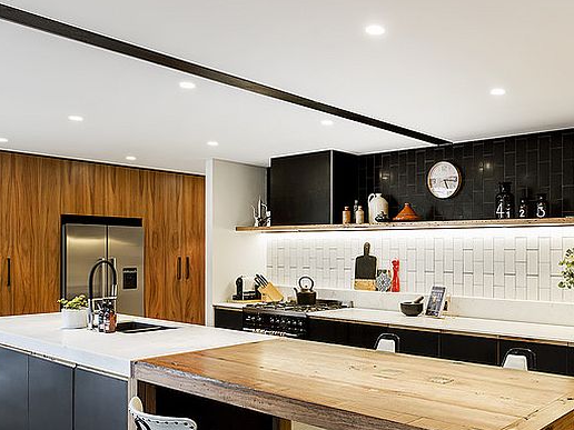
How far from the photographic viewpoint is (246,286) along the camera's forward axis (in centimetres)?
685

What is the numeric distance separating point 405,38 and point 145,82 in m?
1.64

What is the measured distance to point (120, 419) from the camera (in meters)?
3.02

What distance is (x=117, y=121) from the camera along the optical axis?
15.9 feet

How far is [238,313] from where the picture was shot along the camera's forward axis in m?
6.22

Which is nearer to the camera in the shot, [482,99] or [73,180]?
[482,99]

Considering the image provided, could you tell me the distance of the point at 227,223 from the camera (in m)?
6.73

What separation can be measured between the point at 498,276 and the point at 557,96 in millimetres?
1855

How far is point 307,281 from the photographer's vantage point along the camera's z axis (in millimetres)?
6398

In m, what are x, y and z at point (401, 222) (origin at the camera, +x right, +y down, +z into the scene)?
(1.03, 0.07, 5.43)

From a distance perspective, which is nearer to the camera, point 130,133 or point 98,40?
point 98,40

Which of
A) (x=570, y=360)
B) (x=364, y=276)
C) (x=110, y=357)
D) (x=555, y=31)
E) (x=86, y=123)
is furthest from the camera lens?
(x=364, y=276)

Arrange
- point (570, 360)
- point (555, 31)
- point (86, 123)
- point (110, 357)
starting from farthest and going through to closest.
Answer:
point (86, 123), point (570, 360), point (110, 357), point (555, 31)

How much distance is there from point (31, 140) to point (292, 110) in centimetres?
265

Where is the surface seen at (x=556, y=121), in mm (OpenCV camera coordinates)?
(1956, -681, 4312)

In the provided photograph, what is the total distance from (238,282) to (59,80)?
3.44 metres

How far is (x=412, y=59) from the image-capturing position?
308cm

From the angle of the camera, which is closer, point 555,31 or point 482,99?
point 555,31

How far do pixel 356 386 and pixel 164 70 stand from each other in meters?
2.04

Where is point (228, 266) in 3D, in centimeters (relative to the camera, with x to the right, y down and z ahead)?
(-61, 56, 672)

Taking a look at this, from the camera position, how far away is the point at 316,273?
6506 millimetres

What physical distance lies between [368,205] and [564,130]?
1958mm

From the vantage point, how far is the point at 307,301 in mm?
6111
